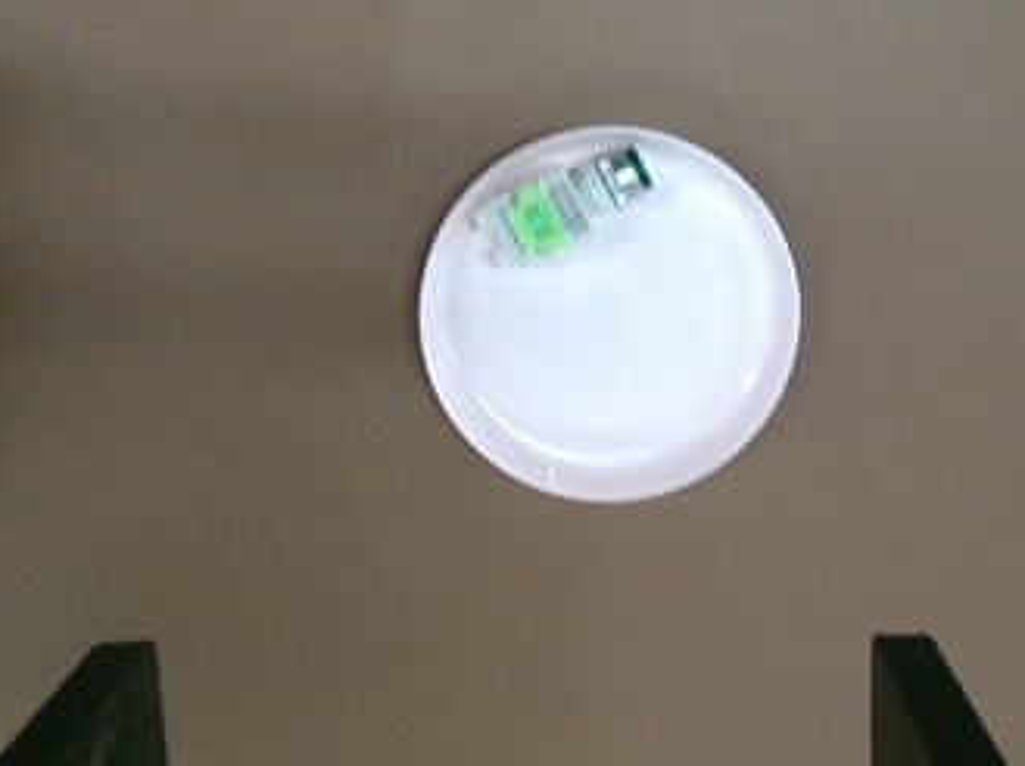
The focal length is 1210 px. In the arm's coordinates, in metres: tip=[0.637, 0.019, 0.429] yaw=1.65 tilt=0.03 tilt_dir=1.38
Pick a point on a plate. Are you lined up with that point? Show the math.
Plate: at (612, 372)
Going straight down, the gripper lands at: (539, 243)
Offset right in the picture ≈ 0.035 m
Offset up in the picture ≈ -0.070 m
Picture right, in the arm's axes = (cos(yaw), sin(yaw)) = (cos(1.65), sin(1.65)) = (-0.079, 0.997)
Picture up, in the arm's axes = (-sin(yaw), cos(yaw)) = (-0.997, -0.079)
Move = offset right × picture right + offset up × picture up = 0.035 × (-0.079, 0.997) + (-0.070) × (-0.997, -0.079) = (0.067, 0.040) m
Target = tip + move = (0.637, 0.019) + (0.067, 0.040) = (0.704, 0.059) m
Length of the move = √(0.067² + 0.040²) = 0.078 m
Lined up (within 0.02 m)? 0.078 ≥ 0.02, so no
